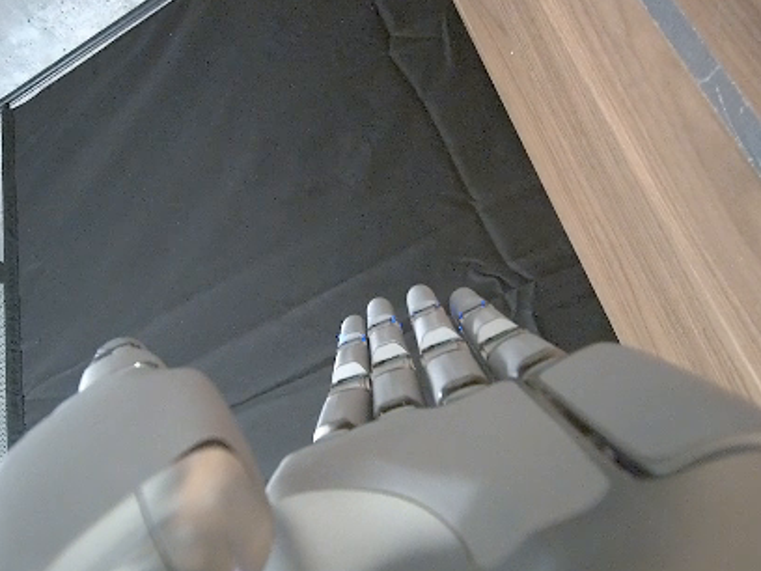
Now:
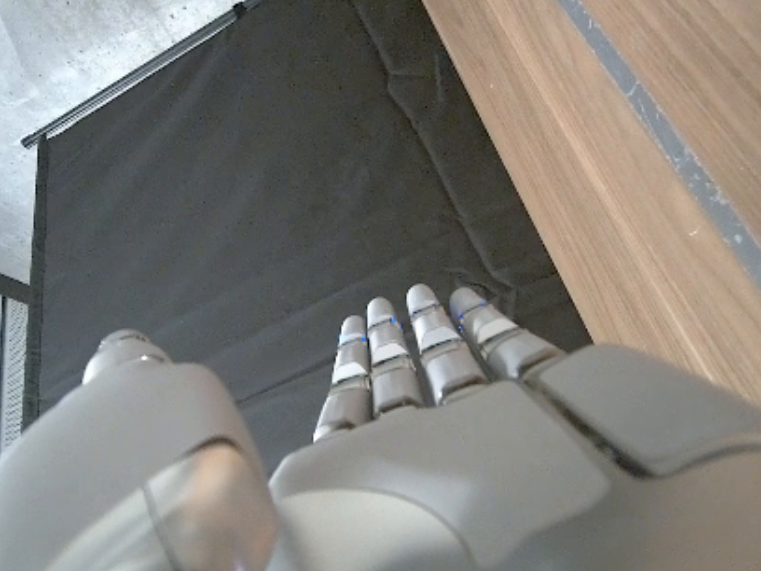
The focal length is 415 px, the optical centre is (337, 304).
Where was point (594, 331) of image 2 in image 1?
[618, 326]
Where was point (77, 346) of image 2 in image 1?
[61, 338]
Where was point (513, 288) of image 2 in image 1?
[532, 280]
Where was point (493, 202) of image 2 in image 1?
[509, 183]
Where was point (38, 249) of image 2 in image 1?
[10, 234]
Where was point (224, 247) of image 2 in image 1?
[215, 233]
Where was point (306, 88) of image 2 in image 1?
[299, 51]
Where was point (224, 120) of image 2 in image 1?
[208, 88]
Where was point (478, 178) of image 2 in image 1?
[492, 156]
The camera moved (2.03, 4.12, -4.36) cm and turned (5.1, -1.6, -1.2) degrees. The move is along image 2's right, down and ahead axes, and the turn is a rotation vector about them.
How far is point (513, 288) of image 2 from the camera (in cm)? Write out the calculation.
Same point in image 1: (532, 280)
Lens distortion: small
Corrected for the turn = (532, 280) rotated by (-5.1, 1.6, 1.2) degrees = (546, 321)
Parallax in x = 546 - 513 = 33 px
Pixels from centre = 546 - 337 = 209 px
Depth = (focal length · move right - pixels from centre · move ahead) / parallax = (415 · 2.03 - 209 · (-4.36)) / 33 = (842.45 - (-911.24)) / 33 = 1753.69 / 33 = 53.1 cm
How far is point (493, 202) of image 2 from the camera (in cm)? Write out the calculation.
Same point in image 1: (509, 183)
Lens distortion: small, but non-square pixels can throw off triangulation
Estimated depth ≈ 58.2 cm
